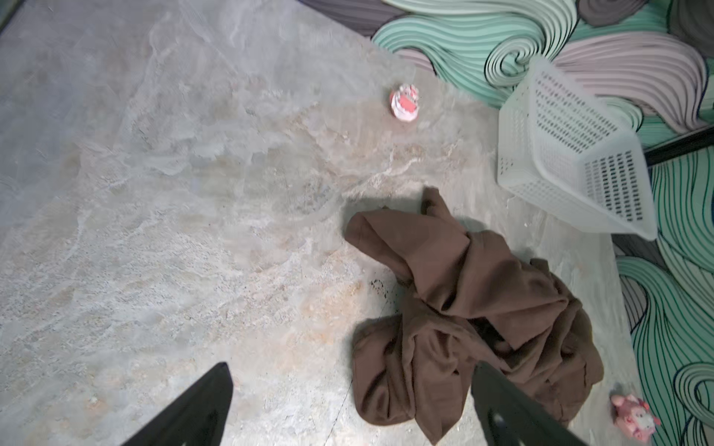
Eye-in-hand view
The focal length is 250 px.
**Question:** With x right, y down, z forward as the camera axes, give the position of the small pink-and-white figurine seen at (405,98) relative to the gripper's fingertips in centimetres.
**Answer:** (9.0, -25.4, 32.2)

